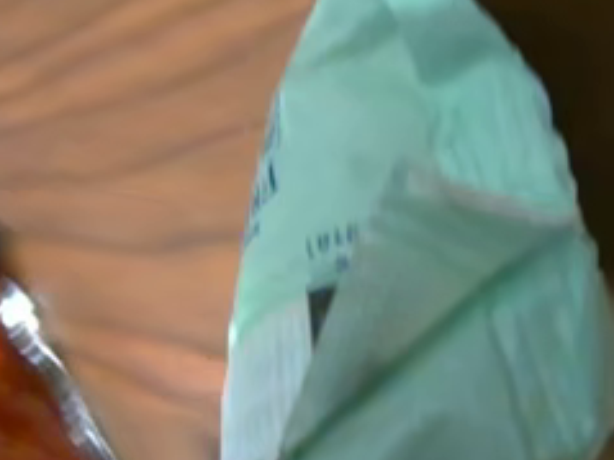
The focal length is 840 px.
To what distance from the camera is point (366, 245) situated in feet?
0.22

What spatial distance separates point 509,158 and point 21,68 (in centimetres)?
10.5

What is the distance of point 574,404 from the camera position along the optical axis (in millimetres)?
66

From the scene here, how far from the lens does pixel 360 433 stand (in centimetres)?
6.3

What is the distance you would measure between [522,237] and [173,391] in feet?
0.47

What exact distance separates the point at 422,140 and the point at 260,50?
0.04 m

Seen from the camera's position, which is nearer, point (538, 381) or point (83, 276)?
point (538, 381)

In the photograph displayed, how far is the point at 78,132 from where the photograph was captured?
5.94 inches

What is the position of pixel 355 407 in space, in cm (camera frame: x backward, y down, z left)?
(-6.4, 1.3, -0.4)

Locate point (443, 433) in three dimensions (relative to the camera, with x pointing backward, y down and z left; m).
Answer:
(-0.063, 0.015, -0.010)

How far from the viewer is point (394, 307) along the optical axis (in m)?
0.07

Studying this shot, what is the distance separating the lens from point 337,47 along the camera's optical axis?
3.06 inches

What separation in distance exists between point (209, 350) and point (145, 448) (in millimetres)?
77

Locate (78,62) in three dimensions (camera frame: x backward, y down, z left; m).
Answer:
(-0.136, -0.027, 0.036)

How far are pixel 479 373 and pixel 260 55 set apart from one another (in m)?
0.06

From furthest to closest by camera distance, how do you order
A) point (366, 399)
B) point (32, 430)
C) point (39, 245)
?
point (32, 430) > point (39, 245) > point (366, 399)

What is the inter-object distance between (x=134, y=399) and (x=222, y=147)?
11.0 cm

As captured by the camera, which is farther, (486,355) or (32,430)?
(32,430)

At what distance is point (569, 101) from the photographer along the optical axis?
3.20 inches

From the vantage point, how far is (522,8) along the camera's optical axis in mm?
78

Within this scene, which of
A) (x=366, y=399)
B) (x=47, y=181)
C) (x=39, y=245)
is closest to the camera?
(x=366, y=399)

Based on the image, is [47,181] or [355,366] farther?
[47,181]

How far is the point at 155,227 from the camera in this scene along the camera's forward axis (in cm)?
15.5
